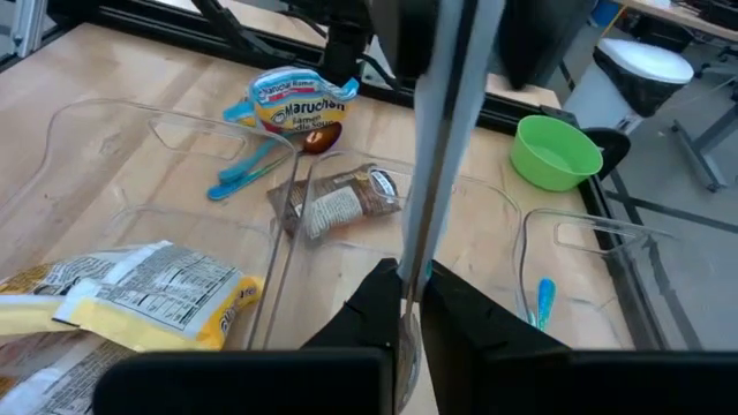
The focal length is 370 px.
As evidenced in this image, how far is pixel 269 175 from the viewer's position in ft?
1.339

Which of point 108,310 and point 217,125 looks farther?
point 217,125

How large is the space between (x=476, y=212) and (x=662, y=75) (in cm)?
171.6

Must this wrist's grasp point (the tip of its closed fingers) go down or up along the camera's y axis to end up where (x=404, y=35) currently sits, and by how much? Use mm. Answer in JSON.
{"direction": "up", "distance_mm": 45}

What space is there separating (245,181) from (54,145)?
19.0cm

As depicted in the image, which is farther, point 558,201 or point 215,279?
point 558,201

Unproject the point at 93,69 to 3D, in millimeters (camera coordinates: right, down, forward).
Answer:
(-342, -172, 454)

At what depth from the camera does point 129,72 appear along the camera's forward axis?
0.466 metres

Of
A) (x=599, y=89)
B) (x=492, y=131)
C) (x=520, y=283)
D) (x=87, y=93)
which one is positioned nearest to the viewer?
(x=520, y=283)

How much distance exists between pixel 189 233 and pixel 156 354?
0.340 m

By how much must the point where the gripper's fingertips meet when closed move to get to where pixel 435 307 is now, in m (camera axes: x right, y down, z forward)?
(0.003, 0.003, -0.030)

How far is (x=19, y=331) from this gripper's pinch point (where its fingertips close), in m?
0.188

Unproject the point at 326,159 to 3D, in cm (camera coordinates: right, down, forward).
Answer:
(-5.2, -5.8, 44.1)

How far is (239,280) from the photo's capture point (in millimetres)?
245

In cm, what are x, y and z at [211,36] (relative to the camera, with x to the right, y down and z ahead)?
(-22.6, -24.5, 52.4)

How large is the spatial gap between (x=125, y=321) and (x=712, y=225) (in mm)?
2642

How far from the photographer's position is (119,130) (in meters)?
0.401

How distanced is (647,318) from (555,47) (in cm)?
41.8

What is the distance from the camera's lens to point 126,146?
0.389m

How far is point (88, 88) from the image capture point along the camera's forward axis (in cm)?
43.2

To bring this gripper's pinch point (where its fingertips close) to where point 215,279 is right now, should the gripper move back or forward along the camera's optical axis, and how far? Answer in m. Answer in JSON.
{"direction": "forward", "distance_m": 0.118}

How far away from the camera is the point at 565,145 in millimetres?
518

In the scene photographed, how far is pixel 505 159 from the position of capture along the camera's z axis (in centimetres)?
51.7

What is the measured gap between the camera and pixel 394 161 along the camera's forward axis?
1.515 ft

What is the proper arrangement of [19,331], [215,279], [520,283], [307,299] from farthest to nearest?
1. [520,283]
2. [307,299]
3. [215,279]
4. [19,331]

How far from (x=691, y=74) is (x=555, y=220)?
1.819m

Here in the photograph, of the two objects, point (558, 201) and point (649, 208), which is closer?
point (558, 201)
